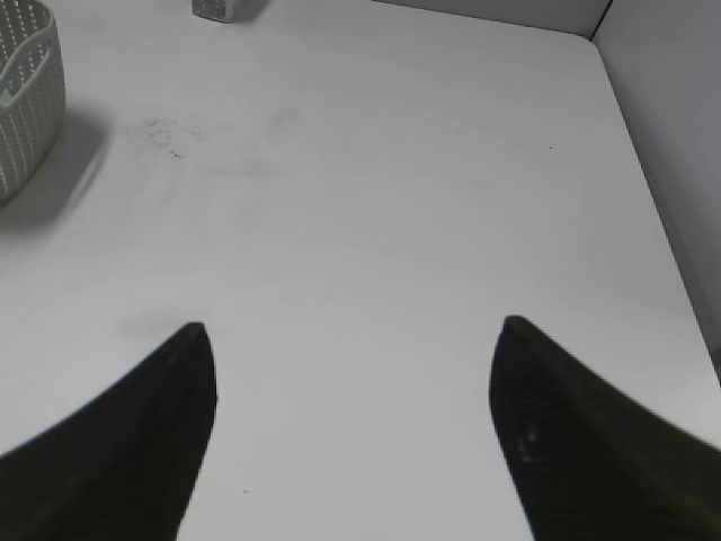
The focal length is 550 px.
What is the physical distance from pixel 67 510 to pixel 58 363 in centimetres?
30.4

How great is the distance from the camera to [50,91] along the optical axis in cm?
38.1

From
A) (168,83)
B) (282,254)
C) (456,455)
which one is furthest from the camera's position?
(168,83)

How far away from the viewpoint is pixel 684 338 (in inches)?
15.36

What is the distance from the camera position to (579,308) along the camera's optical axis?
0.40 meters

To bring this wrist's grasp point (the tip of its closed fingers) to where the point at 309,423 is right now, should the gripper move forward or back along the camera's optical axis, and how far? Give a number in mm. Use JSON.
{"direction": "forward", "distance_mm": 198}

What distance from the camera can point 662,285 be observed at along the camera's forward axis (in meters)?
0.42

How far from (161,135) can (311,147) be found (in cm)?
12.1

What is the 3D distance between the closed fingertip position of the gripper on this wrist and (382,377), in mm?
229

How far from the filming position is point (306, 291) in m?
0.38

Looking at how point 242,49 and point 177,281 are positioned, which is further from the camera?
point 242,49

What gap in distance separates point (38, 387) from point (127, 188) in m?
0.16

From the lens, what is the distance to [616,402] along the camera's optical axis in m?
0.09

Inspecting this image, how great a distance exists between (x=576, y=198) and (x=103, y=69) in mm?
431

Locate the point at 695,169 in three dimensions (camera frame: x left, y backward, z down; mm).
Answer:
(-290, -487, -70)

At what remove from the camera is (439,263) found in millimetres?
406

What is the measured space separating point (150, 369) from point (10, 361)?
0.936 feet

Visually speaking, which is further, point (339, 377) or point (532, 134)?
point (532, 134)

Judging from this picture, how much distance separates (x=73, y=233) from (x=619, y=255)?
1.315 ft

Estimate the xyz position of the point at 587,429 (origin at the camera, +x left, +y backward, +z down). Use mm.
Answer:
(-32, -80, 26)

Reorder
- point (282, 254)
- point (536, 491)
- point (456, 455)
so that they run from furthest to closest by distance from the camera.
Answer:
1. point (282, 254)
2. point (456, 455)
3. point (536, 491)

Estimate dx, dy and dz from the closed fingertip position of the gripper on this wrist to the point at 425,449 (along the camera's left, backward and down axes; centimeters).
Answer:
(-3.7, -19.7, 8.9)

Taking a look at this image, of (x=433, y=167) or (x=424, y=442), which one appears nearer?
(x=424, y=442)

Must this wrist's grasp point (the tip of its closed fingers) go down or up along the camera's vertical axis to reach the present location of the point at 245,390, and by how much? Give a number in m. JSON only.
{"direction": "down", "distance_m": 0.057}

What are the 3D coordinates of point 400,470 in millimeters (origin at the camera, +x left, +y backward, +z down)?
(-21, -309, 123)

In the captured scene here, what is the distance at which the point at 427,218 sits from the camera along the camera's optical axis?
0.43 metres

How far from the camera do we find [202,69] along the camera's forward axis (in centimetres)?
51.9
